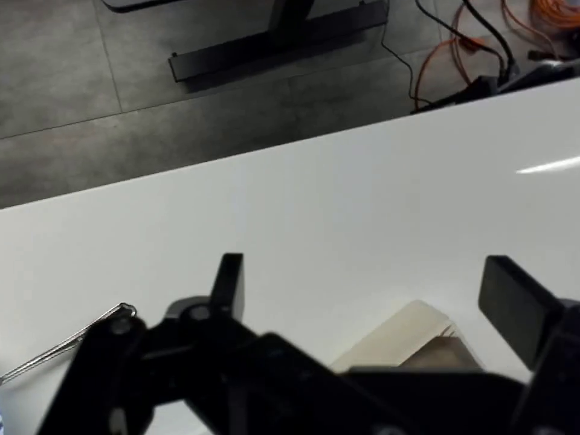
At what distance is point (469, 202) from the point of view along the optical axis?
41.3 cm

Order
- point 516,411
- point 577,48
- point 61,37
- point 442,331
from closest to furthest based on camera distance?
point 516,411 → point 442,331 → point 61,37 → point 577,48

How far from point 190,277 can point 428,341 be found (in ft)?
0.67

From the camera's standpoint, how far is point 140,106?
3.909ft

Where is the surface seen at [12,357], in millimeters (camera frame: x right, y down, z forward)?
(-233, 117, 365)

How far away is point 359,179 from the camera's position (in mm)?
396

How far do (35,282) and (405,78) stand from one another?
1.14m

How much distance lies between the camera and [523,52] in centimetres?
130.0

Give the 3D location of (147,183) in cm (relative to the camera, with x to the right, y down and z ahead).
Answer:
(-12.0, -2.8, 37.0)

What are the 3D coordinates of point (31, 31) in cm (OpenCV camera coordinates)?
(-68.1, -49.0, 115.3)

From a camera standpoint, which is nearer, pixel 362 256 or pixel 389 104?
pixel 362 256

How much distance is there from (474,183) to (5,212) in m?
0.41

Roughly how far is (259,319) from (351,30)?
3.276 ft

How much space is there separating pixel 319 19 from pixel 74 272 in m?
1.01

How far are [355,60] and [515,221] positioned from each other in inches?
36.89

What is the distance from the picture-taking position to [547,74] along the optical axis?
0.68 meters

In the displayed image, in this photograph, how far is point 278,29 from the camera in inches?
39.59

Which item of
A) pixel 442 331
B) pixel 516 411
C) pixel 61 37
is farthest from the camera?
pixel 61 37

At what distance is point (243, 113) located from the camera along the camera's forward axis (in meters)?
1.22

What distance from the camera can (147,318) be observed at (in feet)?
1.24

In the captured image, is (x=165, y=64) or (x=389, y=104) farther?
(x=389, y=104)

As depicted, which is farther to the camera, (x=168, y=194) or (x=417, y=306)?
(x=417, y=306)

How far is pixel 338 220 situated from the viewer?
15.60 inches
